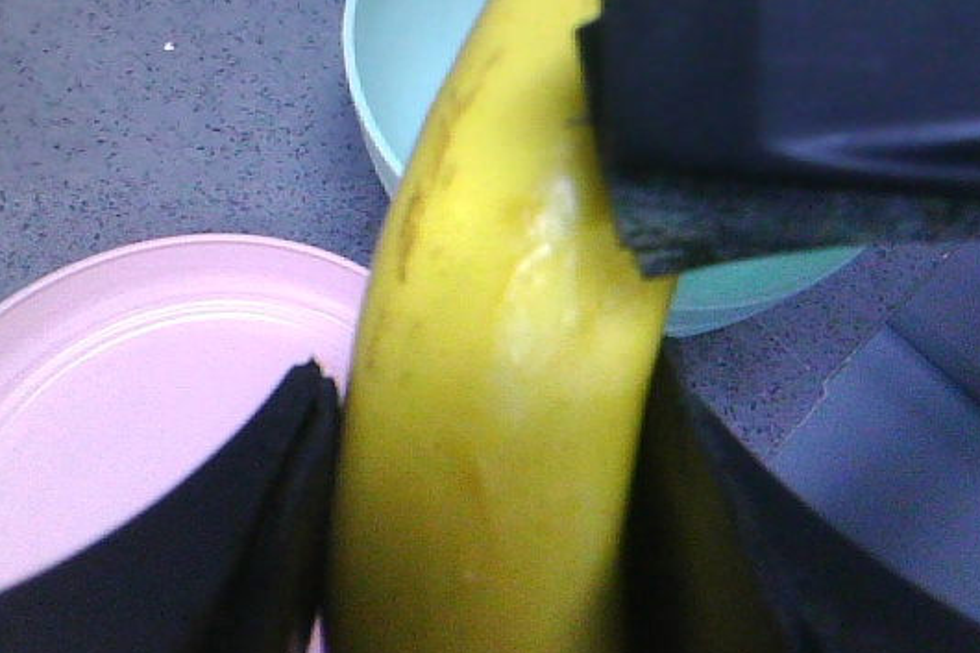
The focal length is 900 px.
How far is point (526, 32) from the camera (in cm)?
10.7
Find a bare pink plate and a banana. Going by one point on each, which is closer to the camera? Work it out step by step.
Bare pink plate: at (71, 407), depth ≈ 31.0 cm
Banana: at (511, 326), depth ≈ 9.9 cm
Compare the depths: 9.9 < 31.0
Closer to the camera: banana
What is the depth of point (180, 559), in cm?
7.6
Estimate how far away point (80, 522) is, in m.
0.29
